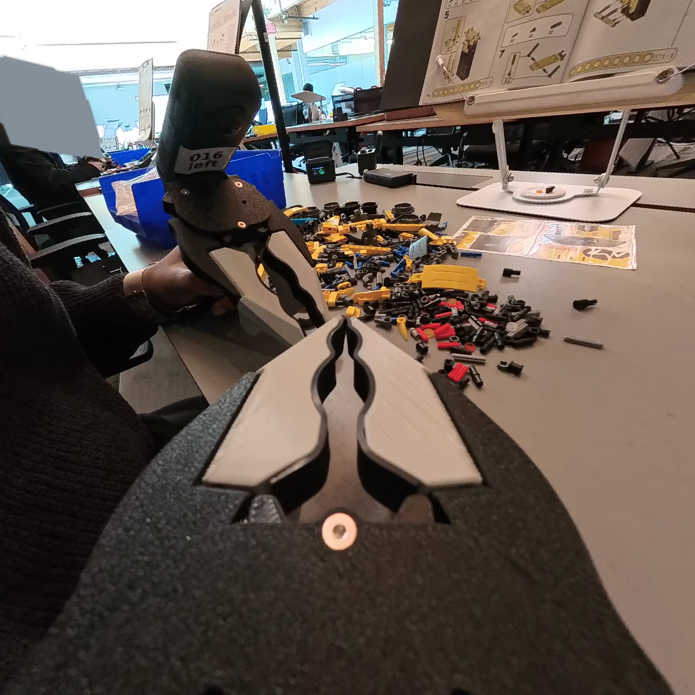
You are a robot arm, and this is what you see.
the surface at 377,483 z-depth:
7.3 cm
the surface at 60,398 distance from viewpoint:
16.6 cm
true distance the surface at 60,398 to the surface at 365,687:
21.0 cm
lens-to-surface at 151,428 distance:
31.0 cm
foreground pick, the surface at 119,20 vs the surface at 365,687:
The surface at 365,687
